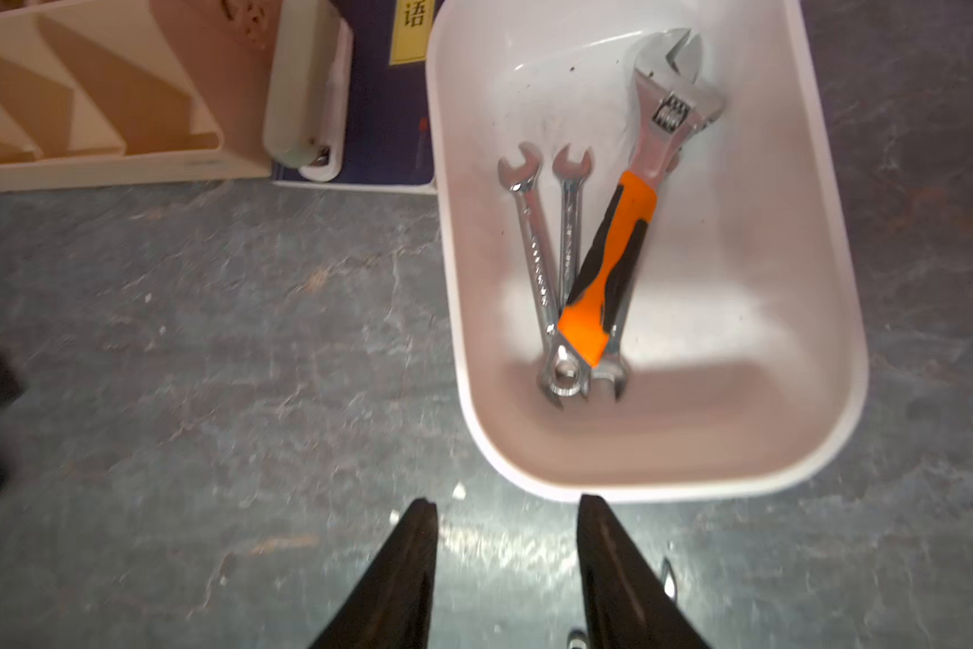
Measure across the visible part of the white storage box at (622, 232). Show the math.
Real size ≈ 16.5 cm
Opposite edges: (444, 251), (840, 209)
Size in the image = √((840 − 444)² + (251 − 209)²) = 398 px
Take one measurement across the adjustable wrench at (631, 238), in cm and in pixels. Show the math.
Real size ≈ 20.2 cm
Opposite edges: (584, 395), (694, 35)
Size in the image = √((694 − 584)² + (395 − 35)²) = 376 px
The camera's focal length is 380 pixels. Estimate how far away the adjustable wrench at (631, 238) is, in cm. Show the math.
Depth = focal length × real size ÷ size in the image = 380 × 20.2 ÷ 376 = 20.4 cm
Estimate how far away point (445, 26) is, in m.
0.192
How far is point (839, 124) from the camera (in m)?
0.209
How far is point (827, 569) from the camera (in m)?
0.199
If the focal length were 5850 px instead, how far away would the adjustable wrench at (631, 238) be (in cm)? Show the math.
Depth = focal length × real size ÷ size in the image = 5850 × 20.2 ÷ 376 = 314.3 cm
